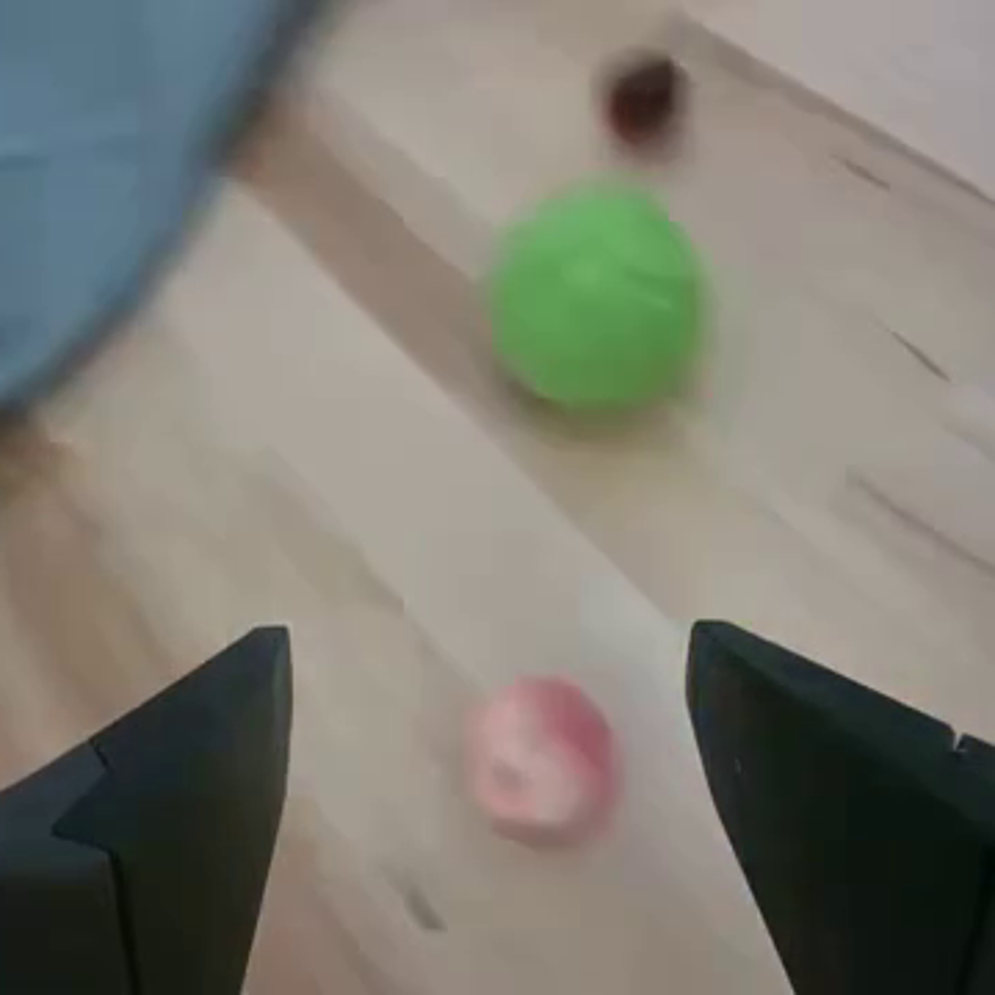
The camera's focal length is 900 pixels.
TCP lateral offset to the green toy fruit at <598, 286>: right by 3 cm
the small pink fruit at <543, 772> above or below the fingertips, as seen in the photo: below
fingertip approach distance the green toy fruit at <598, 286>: 10 cm
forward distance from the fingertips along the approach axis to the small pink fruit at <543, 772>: 5 cm
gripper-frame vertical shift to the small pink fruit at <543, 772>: down by 5 cm
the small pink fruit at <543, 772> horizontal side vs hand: right
